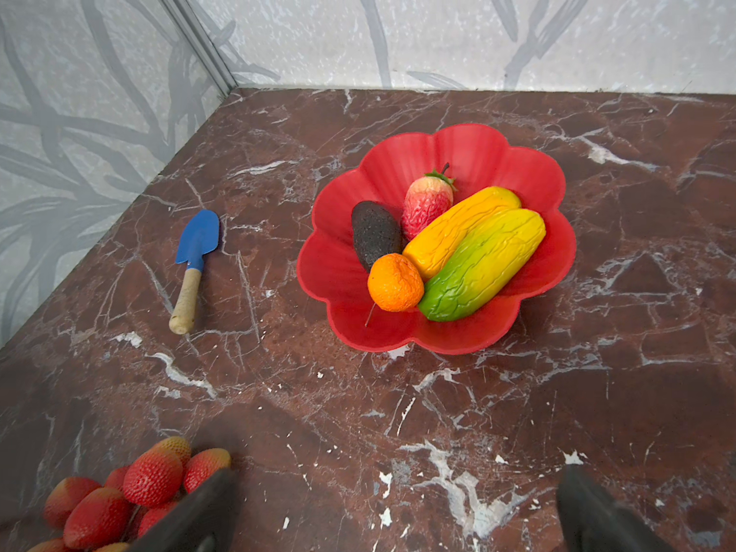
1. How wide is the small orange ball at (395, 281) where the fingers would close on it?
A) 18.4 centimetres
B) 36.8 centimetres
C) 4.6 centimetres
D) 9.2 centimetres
C
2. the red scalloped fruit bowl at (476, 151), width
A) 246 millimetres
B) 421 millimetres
A
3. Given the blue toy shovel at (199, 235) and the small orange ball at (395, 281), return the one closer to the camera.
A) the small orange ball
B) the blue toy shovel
A
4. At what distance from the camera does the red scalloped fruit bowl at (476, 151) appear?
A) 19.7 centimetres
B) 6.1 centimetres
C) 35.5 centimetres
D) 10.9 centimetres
C
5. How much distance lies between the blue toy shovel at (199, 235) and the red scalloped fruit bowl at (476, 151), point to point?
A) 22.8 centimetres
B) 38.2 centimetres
B
